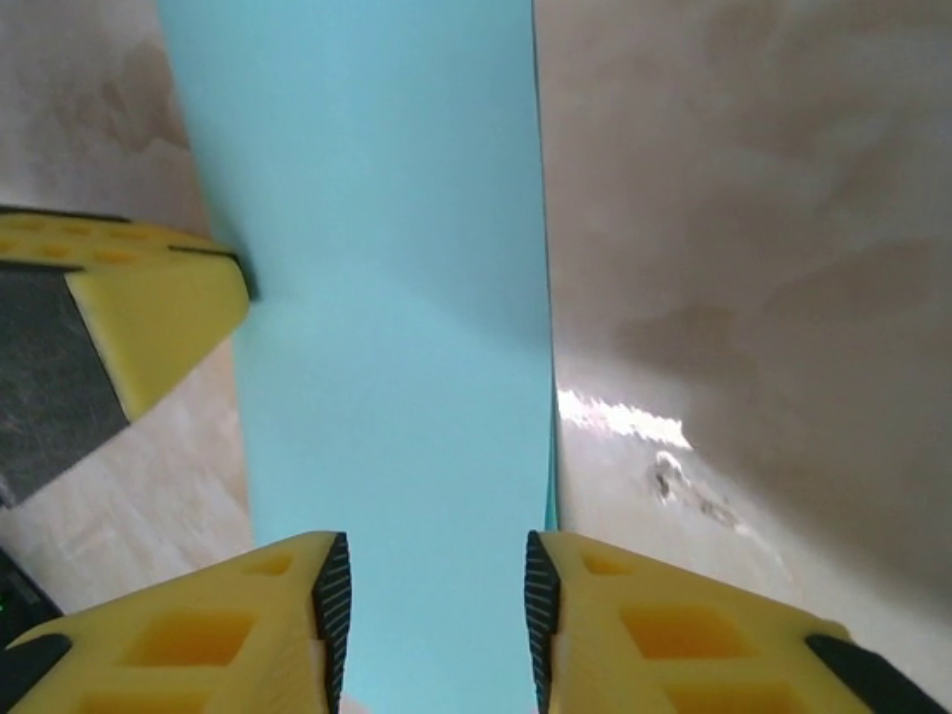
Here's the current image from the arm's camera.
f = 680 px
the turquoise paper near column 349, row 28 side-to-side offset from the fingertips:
Left by 1.6 centimeters.
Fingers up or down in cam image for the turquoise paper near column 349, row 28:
Up.
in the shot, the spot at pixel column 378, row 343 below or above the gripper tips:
Above.
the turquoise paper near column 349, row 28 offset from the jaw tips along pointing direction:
6.7 centimeters.
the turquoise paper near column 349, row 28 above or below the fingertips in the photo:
Above.
